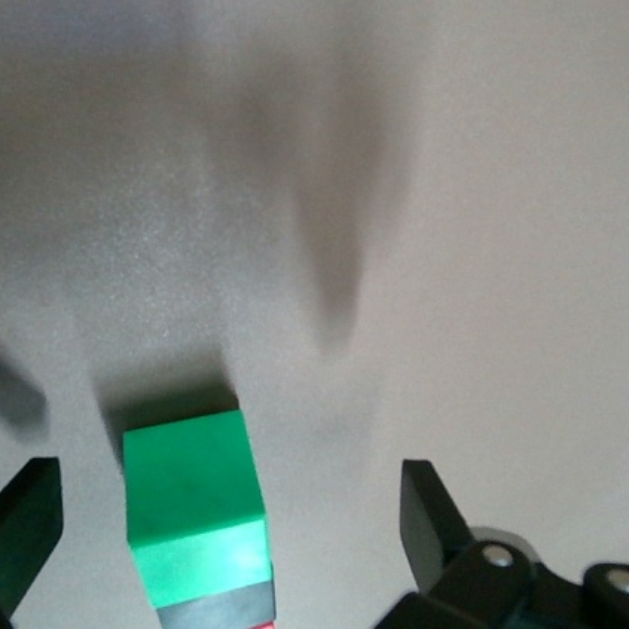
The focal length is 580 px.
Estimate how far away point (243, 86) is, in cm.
11.1
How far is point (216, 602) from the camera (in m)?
0.154
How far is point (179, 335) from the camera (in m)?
0.144
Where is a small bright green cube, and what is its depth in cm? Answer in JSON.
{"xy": [197, 525], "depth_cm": 13.5}
